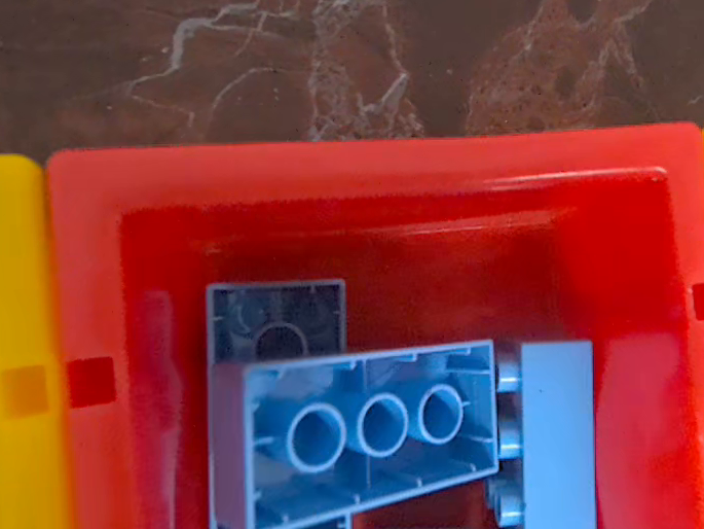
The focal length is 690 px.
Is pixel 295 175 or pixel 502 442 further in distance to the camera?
pixel 502 442

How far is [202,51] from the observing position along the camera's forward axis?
20.6cm

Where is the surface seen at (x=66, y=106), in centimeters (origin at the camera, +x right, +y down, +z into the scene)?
(-7.0, -3.9, 20.4)

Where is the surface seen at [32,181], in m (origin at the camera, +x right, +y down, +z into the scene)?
(-0.048, -0.012, 0.126)

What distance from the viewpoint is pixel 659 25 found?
211 mm

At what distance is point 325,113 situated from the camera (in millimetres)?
206

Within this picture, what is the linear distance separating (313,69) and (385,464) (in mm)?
106

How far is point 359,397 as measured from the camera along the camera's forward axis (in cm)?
15.8

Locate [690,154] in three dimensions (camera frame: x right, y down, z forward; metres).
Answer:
(0.069, -0.021, 0.130)

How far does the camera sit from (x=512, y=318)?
0.202 metres

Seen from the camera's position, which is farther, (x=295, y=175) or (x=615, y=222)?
(x=615, y=222)

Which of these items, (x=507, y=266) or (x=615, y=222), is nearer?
(x=615, y=222)

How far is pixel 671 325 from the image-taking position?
134mm

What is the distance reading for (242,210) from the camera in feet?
0.430

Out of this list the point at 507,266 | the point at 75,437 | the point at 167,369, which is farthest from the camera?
the point at 507,266

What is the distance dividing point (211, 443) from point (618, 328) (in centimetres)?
9.8

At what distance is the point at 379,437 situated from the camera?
0.159 meters

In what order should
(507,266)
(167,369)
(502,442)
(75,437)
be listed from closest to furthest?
1. (75,437)
2. (167,369)
3. (502,442)
4. (507,266)

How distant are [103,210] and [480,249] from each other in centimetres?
10.9

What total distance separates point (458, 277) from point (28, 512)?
0.116m

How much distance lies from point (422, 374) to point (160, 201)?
0.070m

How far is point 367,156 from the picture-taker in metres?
0.127

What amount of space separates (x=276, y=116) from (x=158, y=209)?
86 mm
